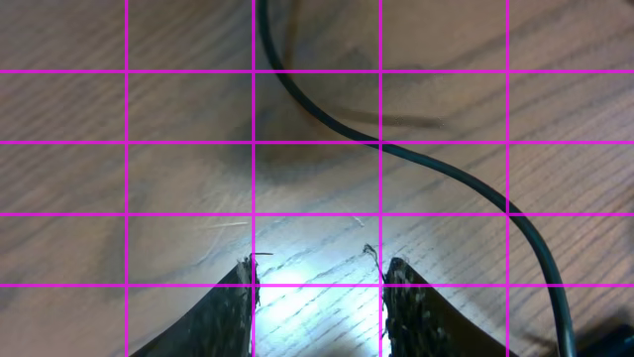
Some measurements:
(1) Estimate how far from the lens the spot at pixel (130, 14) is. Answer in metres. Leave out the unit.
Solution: 0.160
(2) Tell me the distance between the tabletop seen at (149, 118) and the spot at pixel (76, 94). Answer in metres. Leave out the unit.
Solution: 0.038
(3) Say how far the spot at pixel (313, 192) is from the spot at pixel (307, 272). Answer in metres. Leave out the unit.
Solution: 0.044
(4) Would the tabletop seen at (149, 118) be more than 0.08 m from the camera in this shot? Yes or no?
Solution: Yes.
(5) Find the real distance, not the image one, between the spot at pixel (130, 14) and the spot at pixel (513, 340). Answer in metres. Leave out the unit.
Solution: 0.270
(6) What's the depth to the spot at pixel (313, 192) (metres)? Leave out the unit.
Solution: 0.170
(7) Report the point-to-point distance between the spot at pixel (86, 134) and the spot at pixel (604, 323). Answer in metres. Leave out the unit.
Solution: 0.300
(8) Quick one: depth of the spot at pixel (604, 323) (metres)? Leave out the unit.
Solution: 0.179
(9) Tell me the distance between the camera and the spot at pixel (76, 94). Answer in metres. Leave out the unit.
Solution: 0.163
